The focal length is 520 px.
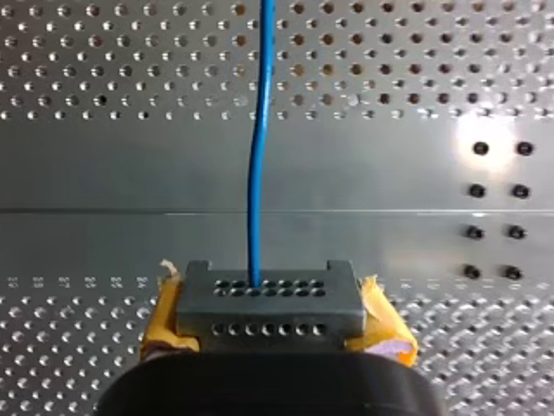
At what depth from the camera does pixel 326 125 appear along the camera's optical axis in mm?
373

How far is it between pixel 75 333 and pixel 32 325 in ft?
0.115

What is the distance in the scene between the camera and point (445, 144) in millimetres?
374

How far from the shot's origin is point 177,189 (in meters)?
0.382

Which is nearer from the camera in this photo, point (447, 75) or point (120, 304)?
point (447, 75)

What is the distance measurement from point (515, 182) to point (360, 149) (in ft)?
0.367

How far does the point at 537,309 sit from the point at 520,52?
0.186m

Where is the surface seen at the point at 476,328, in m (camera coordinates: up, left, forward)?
(-0.091, -0.151, 0.398)

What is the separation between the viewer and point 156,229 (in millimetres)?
387

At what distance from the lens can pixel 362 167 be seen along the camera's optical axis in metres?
0.378

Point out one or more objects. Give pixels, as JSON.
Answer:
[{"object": "cable", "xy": [260, 130]}]

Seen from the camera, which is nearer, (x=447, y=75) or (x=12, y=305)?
(x=447, y=75)

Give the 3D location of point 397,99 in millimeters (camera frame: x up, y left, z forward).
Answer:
(75, -84, 369)

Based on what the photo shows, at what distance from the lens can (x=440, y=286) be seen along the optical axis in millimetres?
393

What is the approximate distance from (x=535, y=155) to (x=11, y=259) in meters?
0.392

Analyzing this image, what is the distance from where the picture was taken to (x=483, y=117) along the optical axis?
371mm

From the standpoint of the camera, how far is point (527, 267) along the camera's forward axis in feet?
1.279
